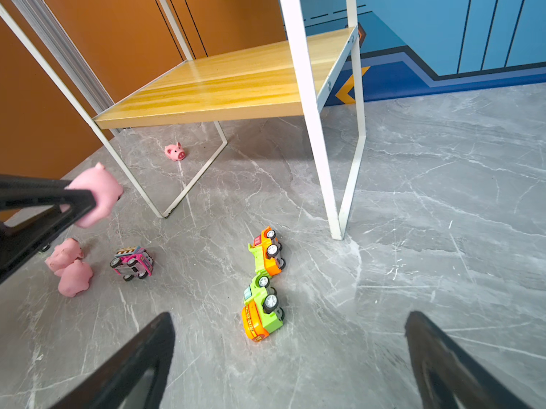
The green-and-orange car at (262, 314) is located 14.1 centimeters from the end effector's fingertips.
To bring the tool in line with the pig at (66, 252), nudge it left.
From the viewpoint of this photo, the pig at (66, 252) is 35.6 centimeters away.
The left/right gap between the gripper fingers and the pink car at (132, 262) measures 19.0 centimeters left.
The approach depth from the fingertips to the pink car at (132, 262) is about 16.8 centimeters.
